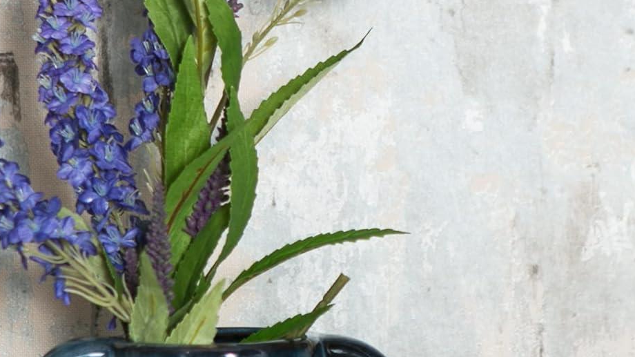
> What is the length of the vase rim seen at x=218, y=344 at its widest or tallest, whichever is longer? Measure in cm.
I'd guess 9.3 centimetres.
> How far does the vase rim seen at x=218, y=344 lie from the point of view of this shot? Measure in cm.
90.5 centimetres from the camera.
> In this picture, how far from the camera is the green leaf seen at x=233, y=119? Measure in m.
Close to 0.922 metres.
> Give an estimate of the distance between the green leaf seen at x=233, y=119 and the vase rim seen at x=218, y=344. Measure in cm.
Close to 10.5 centimetres.
